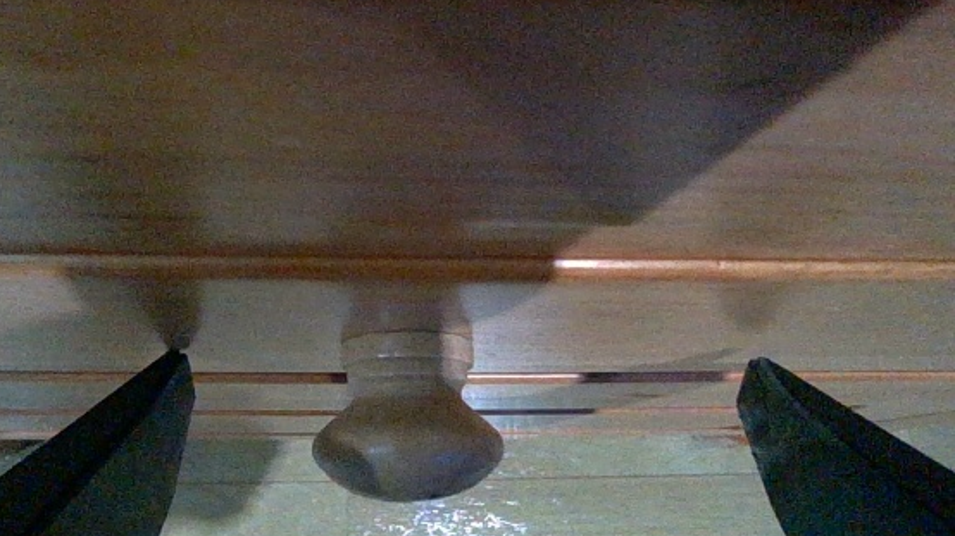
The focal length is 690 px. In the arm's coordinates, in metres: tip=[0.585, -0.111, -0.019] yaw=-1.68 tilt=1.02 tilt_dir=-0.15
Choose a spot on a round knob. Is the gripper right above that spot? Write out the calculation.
Round knob: at (407, 421)
Spot straight below the gripper: (463, 382)
Gap right in the picture: about -0.008 m
Gap up in the picture: about -0.007 m
Picture right, in the arm's axes = (cos(yaw), sin(yaw)) = (cos(-1.68), sin(-1.68)) = (-0.109, -0.994)
Picture up, in the arm's axes = (-sin(yaw), cos(yaw)) = (0.994, -0.109)
Move = gap right * picture right + gap up * picture up = -0.008 * (-0.109, -0.994) + (-0.007) * (0.994, -0.109) = (-0.006, 0.009) m
Target = tip + move = (0.585, -0.111) + (-0.006, 0.009) = (0.579, -0.102) m
Length of the move = sqrt((-0.006)^2 + 0.009^2) = 0.011 m
Lined up (within 0.02 m)? 0.011 < 0.02, so yes
